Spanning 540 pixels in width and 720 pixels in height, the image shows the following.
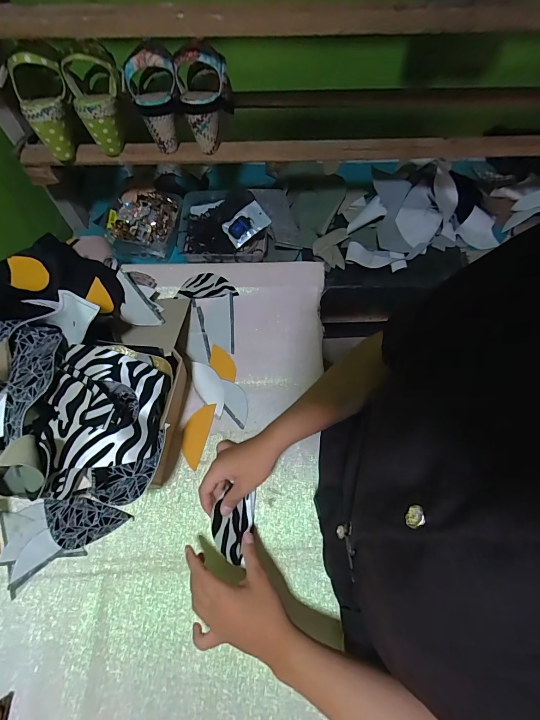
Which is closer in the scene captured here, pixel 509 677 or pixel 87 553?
pixel 509 677

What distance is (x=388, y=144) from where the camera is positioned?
0.632m

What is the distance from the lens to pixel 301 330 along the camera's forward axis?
0.630m

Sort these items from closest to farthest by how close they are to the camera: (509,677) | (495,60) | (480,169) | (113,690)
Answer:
(509,677), (113,690), (495,60), (480,169)

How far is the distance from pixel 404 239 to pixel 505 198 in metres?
0.307

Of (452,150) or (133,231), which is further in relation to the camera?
(133,231)

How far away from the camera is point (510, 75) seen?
697 mm

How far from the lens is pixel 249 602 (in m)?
0.387

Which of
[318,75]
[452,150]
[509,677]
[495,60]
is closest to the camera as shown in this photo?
[509,677]

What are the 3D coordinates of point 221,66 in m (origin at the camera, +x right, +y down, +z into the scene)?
(-0.075, -0.452, 0.547)

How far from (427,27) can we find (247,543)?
0.691m

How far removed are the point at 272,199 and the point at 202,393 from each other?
519 mm

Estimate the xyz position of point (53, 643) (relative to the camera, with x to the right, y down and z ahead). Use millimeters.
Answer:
(-277, 362, 454)

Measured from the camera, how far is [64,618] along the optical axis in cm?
46.4

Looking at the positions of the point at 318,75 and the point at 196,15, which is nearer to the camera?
the point at 196,15

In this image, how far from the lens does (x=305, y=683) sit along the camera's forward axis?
34.0 cm

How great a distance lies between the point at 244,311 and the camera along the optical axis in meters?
0.645

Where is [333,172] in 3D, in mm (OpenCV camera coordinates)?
(156, -462, 874)

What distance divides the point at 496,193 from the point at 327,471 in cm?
82.9

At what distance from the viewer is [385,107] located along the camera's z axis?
0.741 m

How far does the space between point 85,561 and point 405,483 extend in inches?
18.40

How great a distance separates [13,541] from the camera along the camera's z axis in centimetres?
49.4

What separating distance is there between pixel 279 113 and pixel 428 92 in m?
0.291
